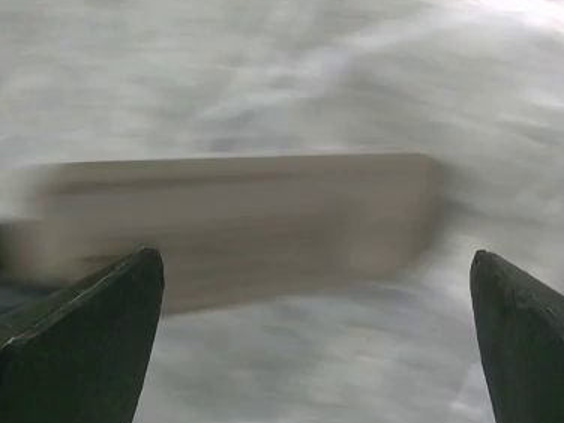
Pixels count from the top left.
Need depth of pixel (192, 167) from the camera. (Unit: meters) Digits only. 0.168
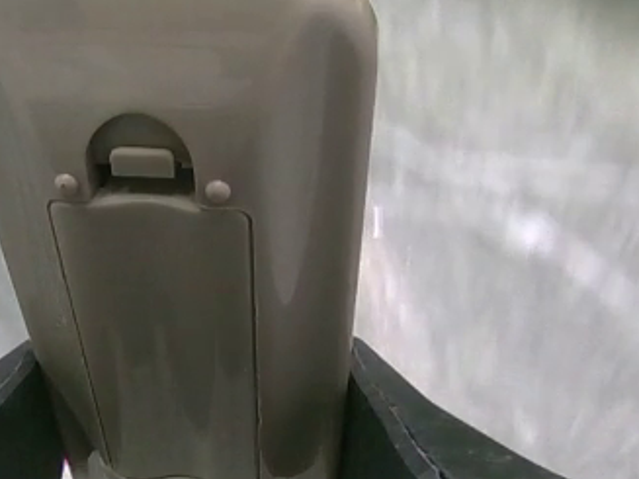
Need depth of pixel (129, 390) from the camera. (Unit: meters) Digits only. 0.110
